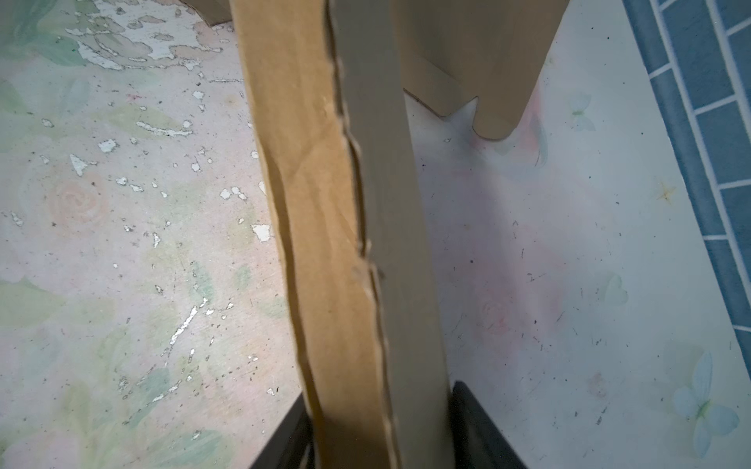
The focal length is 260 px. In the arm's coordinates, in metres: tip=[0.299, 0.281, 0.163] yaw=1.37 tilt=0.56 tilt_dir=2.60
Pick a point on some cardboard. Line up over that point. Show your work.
Cardboard: at (473, 46)
Where the gripper would land: (345, 314)
Offset right in the picture: about 0.131 m
Offset up in the picture: about 0.255 m
Picture right, in the arm's axes = (cos(yaw), sin(yaw)) = (cos(1.37), sin(1.37)) = (0.199, 0.980)
Picture up, in the arm's axes = (-sin(yaw), cos(yaw)) = (-0.980, 0.199)
Move = offset right * picture right + offset up * picture up = 0.131 * (0.199, 0.980) + 0.255 * (-0.980, 0.199) = (-0.224, 0.179) m
Target = tip + move = (0.299, 0.281) + (-0.224, 0.179) = (0.075, 0.460) m
Distance to move = sqrt((-0.224)^2 + 0.179^2) = 0.287 m
Lined up already (within 0.02 m)? 0.287 >= 0.02, so no
